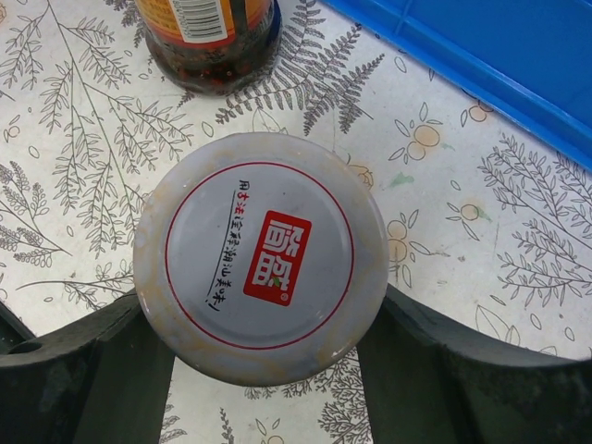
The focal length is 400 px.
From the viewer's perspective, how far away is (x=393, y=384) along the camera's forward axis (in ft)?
0.316

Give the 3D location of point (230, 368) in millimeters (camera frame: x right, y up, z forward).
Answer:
(-15, -32, 87)

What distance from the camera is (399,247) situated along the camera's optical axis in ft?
0.633

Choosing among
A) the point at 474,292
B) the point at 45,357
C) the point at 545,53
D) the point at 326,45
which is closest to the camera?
the point at 45,357

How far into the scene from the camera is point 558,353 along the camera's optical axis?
0.187m

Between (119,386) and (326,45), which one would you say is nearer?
(119,386)

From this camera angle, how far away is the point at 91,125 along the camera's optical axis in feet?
0.653

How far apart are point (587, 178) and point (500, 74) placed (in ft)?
0.224

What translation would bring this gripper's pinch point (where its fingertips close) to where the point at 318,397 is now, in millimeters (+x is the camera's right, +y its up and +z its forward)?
(21, -58, 29)

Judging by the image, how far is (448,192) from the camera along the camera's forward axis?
0.200m

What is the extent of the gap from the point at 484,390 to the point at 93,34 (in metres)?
0.240

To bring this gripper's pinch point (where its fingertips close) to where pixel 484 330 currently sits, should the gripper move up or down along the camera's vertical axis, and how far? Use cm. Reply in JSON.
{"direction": "down", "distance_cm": 2.9}

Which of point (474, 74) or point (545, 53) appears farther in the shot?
point (474, 74)

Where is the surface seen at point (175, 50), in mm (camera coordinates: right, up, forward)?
(-53, 75, 172)

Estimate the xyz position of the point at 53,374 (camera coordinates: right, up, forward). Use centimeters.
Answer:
(-3.7, -2.3, 5.8)

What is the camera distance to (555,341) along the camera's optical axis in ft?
0.614

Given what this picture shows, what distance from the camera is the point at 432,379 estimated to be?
0.074 metres

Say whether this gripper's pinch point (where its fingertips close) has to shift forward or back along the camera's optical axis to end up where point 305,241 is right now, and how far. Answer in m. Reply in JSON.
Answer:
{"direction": "back", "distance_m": 0.056}

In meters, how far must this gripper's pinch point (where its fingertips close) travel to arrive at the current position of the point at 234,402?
0.068

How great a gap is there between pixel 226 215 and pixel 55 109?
16.3cm

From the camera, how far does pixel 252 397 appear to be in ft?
0.577

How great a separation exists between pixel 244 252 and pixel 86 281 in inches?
5.04

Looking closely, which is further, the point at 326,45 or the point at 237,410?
the point at 326,45

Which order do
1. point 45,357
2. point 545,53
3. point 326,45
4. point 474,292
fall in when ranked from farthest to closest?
point 326,45 → point 474,292 → point 545,53 → point 45,357

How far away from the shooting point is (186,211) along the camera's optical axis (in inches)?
3.66

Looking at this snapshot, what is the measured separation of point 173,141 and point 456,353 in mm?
169

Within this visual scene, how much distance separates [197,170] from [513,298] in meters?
0.163
